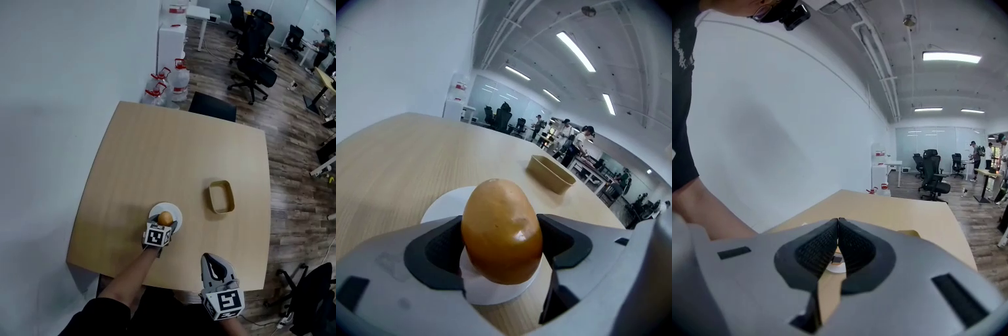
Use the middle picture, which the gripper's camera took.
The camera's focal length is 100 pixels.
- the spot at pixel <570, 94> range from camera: 3.786 m.
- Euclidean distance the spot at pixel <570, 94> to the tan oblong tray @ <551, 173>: 6.086 m.
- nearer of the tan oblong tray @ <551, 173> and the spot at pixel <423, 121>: The tan oblong tray @ <551, 173>.
